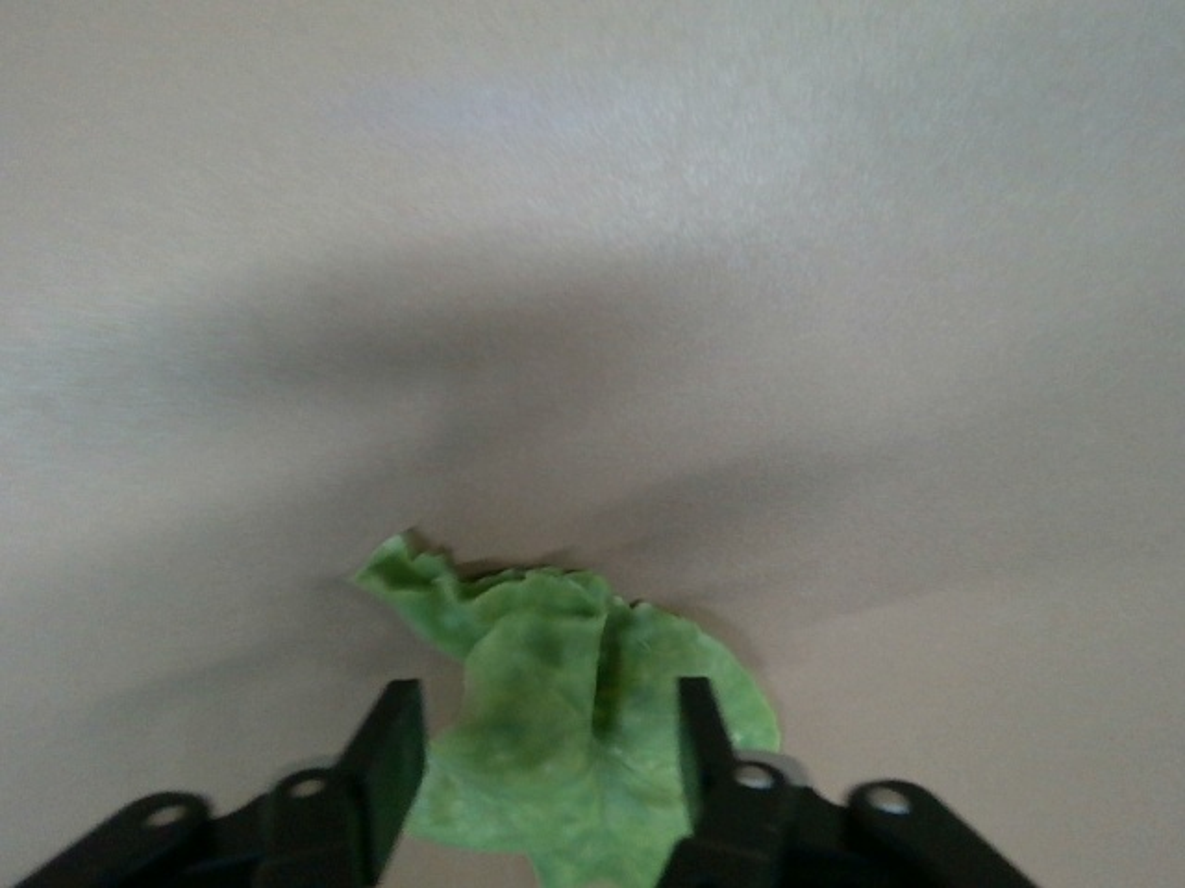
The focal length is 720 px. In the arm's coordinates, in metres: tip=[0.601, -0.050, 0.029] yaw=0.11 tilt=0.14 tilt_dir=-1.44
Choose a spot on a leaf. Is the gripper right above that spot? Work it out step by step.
Leaf: at (552, 768)
Going straight down, the gripper lands at: (550, 707)
Error right in the image ≈ 0.001 m
Error up in the image ≈ -0.008 m
Image right, in the arm's axes = (cos(yaw), sin(yaw)) = (cos(0.11), sin(0.11)) = (0.994, 0.110)
Image up, in the arm's axes = (-sin(yaw), cos(yaw)) = (-0.110, 0.994)
Move = error right × image right + error up × image up = 0.001 × (0.994, 0.110) + (-0.008) × (-0.110, 0.994) = (0.002, -0.008) m
Goal = tip + move = (0.601, -0.050) + (0.002, -0.008) = (0.603, -0.058) m
Length of the move = √(0.002² + (-0.008)²) = 0.008 m
Lined up (within 0.02 m)? 0.008 < 0.02, so yes
